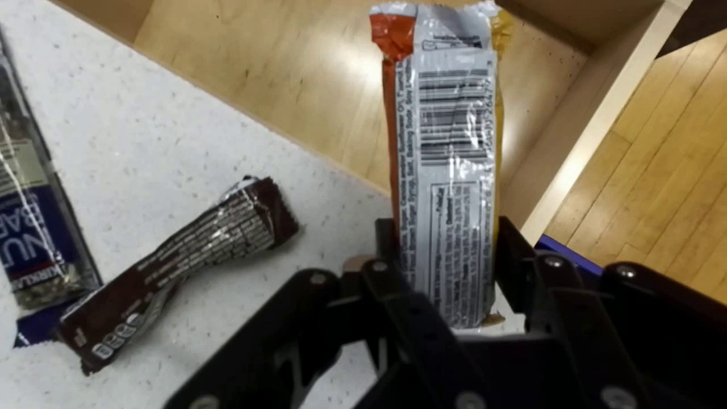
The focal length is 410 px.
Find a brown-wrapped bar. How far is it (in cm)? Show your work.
Position in the image: (187, 262)
Edge pixels: (73, 351), (283, 196)
Size in pixels = sqrt((283 - 73)^2 + (351 - 196)^2) = 261 px
True size ≈ 11.9 cm
Distance = focal length * true size / size in pixels = 410 * 11.9 / 261 = 18.7 cm
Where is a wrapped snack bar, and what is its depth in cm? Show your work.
Position in the image: (446, 125)
Edge pixels: (389, 168), (499, 160)
Size in pixels = sqrt((499 - 389)^2 + (168 - 160)^2) = 110 px
True size ≈ 3.7 cm
Distance = focal length * true size / size in pixels = 410 * 3.7 / 110 = 13.8 cm
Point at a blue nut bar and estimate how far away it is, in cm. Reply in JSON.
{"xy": [31, 211], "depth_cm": 19.9}
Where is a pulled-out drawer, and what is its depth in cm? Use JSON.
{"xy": [272, 68], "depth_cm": 35.2}
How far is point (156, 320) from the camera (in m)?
0.214
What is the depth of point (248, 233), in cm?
17.9
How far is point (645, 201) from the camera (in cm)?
99.4
